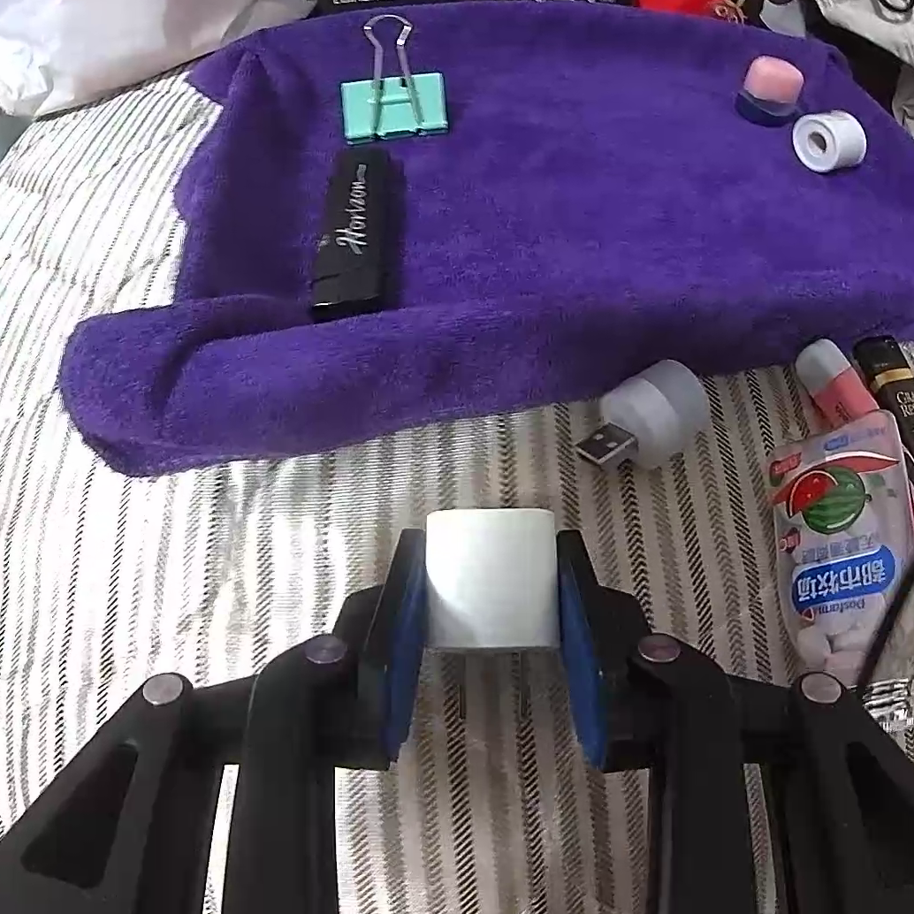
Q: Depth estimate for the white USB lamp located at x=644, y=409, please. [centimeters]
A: 13.0 centimeters.
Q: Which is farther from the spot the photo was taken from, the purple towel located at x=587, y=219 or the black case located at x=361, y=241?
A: The purple towel.
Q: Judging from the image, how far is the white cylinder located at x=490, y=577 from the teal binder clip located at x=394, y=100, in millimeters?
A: 189 millimeters.
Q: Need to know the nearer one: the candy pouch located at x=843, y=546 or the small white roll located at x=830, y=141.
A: The candy pouch.
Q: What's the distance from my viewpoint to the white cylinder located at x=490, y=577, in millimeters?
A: 102 millimeters.
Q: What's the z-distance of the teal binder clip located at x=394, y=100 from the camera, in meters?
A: 0.195 meters.
